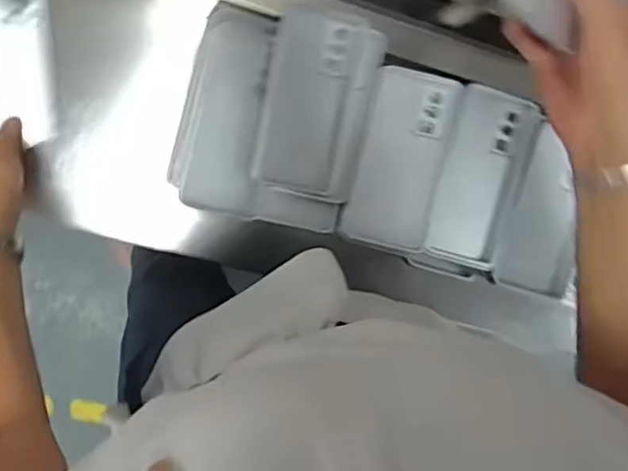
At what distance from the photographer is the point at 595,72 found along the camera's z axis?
38.1cm

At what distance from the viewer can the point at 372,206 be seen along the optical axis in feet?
1.907

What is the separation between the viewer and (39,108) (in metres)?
0.614

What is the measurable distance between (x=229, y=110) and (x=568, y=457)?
1.264ft

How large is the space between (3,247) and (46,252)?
92.4cm

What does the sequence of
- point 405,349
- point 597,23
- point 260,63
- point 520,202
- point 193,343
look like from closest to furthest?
point 405,349 → point 597,23 → point 193,343 → point 260,63 → point 520,202

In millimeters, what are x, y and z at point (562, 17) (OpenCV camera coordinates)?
(159, -141, 397)

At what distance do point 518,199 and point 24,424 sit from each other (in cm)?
46.9

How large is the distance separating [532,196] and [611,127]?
0.765ft

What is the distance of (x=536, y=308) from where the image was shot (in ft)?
2.530

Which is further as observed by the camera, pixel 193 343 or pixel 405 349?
pixel 193 343

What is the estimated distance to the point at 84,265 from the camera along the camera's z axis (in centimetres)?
136.6

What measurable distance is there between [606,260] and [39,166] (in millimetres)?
518

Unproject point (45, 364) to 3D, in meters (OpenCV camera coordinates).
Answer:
(-0.559, 0.264, 1.296)

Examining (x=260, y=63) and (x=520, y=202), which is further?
(x=520, y=202)

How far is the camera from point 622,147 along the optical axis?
38.5 centimetres

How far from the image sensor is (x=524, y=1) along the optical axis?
1.347 ft

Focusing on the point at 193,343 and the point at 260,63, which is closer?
the point at 193,343

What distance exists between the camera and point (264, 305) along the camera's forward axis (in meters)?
0.490

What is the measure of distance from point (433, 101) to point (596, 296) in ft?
0.819

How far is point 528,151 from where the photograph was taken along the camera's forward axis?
1.989 ft

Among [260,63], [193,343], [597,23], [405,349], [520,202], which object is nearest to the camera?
[405,349]

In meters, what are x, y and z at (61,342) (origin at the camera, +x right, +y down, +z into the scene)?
(-0.533, 0.221, 1.315)
